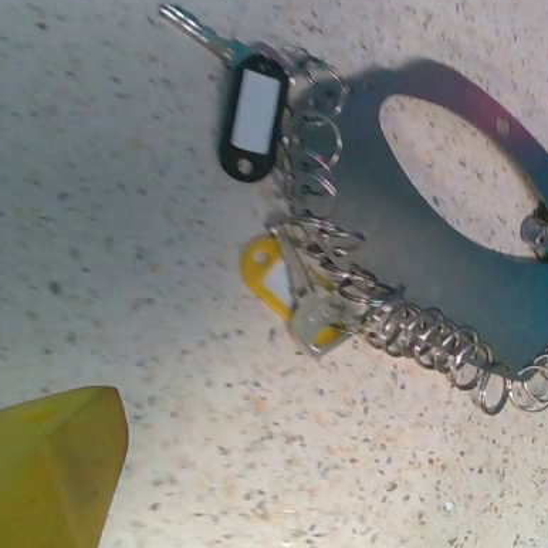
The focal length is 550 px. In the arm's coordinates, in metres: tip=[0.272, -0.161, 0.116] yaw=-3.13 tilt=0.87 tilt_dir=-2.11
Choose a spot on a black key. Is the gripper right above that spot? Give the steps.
Black key: at (254, 117)
Going straight down, the gripper lands at: (179, 386)
Offset right in the image ≈ 0.018 m
Offset up in the image ≈ 0.097 m
Image right, in the arm's axes = (cos(yaw), sin(yaw)) = (cos(-3.13), sin(-3.13)) = (-1.000, -0.012)
Image up, in the arm's axes = (-sin(yaw), cos(yaw)) = (0.012, -1.000)
Move = offset right * image right + offset up * image up = 0.018 * (-1.000, -0.012) + 0.097 * (0.012, -1.000) = (-0.017, -0.097) m
Goal = tip + move = (0.272, -0.161) + (-0.017, -0.097) = (0.255, -0.258) m
Distance to move = sqrt((-0.017)^2 + (-0.097)^2) = 0.098 m
Lined up (within 0.02 m)? 0.098 >= 0.02, so no
